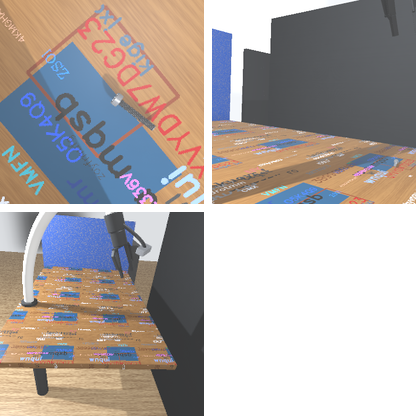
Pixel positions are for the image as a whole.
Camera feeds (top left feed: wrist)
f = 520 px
Find the depth of the spot at 64,71. (in cm) Return JSON. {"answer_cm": 38.0}
Find the depth of the bolt near 131,111. (in cm) Return JSON. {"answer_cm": 37.6}
Find the depth of the spot at 87,185. (in cm) Return JSON. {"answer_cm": 39.5}
Find the depth of the spot at 123,136. (in cm) Return JSON. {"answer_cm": 38.7}
Find the depth of the spot at 131,124. (in cm) Return JSON. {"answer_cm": 38.5}
